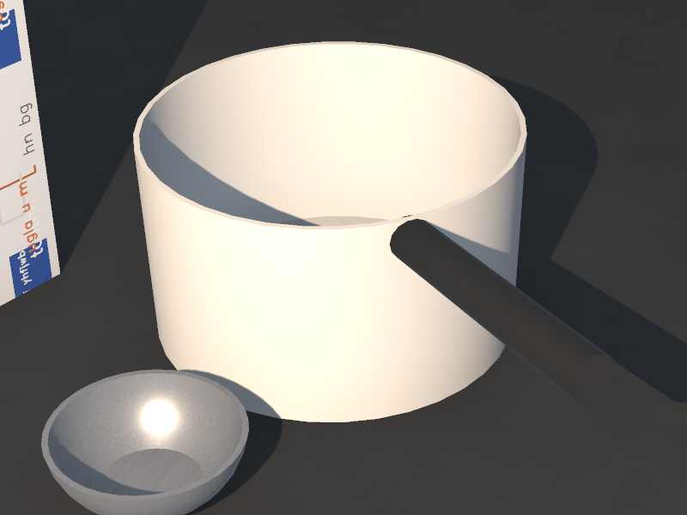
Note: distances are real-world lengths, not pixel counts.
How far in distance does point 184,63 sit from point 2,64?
0.322m

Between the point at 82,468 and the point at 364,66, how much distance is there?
28.8 centimetres

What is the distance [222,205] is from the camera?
947 millimetres

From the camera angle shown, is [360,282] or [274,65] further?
[274,65]

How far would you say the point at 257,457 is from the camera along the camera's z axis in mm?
800

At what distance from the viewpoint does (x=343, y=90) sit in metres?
0.937

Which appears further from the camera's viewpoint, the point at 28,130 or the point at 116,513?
the point at 28,130

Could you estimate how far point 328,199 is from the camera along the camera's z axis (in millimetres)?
974

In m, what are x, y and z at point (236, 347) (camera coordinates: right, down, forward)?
(-0.053, 0.044, 0.810)

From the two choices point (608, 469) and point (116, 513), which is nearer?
point (116, 513)

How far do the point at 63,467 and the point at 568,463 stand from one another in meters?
0.239

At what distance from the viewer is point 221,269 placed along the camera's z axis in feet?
2.584

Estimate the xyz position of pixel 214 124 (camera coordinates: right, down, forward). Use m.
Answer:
(-0.072, -0.074, 0.919)

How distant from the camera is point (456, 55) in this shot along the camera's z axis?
1168mm

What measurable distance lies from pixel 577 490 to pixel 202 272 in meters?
0.207

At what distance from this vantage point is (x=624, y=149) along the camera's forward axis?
1.048m

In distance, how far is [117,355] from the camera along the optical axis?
2.864ft
